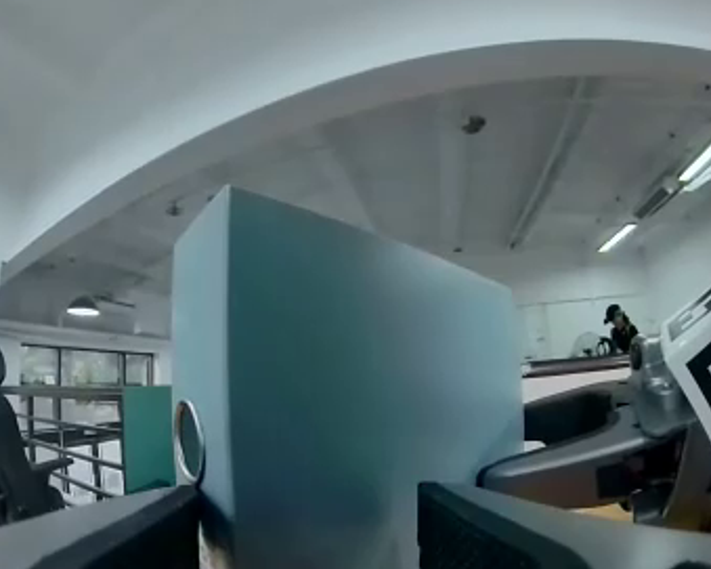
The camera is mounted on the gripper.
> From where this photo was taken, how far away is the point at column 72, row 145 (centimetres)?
Approximately 194.5 cm.
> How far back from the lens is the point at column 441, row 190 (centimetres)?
Somewhere near 442.4 cm.
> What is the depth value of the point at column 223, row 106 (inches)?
Close to 54.3 in.
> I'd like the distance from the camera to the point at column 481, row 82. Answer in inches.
About 48.5 in.
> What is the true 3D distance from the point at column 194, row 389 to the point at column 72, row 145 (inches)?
124.7 in
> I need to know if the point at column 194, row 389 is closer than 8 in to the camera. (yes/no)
yes
